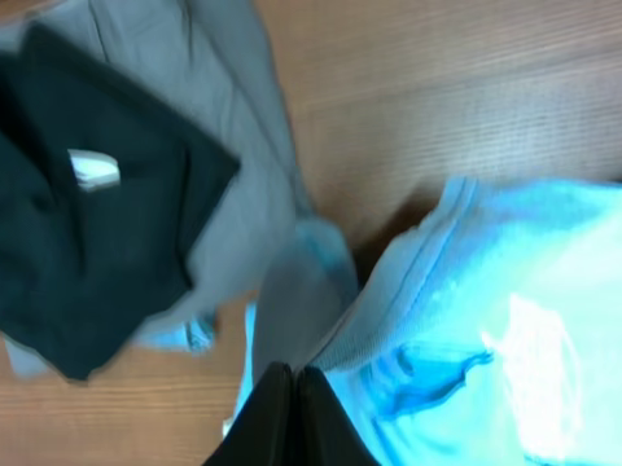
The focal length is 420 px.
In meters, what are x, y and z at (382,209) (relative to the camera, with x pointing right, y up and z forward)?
(0.054, 0.018, 0.322)

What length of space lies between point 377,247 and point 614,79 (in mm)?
193

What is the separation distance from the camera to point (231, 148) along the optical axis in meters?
0.280

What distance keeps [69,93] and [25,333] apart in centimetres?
16.5

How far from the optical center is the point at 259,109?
30.0cm

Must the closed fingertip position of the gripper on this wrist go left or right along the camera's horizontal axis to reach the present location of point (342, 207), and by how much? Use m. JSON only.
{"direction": "right", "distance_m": 0.028}

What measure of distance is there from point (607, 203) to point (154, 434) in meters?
0.407

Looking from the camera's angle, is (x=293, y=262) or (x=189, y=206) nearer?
(x=189, y=206)

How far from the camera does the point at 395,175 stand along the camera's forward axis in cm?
31.8

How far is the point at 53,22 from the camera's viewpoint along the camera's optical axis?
0.281 m

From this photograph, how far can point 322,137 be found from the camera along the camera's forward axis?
0.329 metres

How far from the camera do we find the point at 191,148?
0.265 meters

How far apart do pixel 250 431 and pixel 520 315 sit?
0.277 metres

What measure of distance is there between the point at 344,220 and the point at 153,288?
0.148 metres

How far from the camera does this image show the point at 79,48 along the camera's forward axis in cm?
27.1

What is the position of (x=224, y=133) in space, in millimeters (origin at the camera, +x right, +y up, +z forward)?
(-58, 66, 280)

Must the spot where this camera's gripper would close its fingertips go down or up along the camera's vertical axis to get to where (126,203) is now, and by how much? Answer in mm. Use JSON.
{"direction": "up", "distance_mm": 52}

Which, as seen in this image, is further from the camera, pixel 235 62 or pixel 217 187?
pixel 235 62

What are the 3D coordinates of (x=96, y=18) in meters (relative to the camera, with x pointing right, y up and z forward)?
(-0.144, 0.144, 0.277)

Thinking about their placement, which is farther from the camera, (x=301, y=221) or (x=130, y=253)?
(x=301, y=221)

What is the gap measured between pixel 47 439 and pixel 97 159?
0.323 meters

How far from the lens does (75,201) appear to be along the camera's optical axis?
0.265 meters

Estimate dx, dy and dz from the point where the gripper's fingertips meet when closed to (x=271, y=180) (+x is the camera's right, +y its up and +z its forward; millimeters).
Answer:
(-23, 70, 196)

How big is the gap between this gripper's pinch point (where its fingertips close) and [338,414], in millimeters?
28

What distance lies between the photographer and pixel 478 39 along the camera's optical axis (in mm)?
299
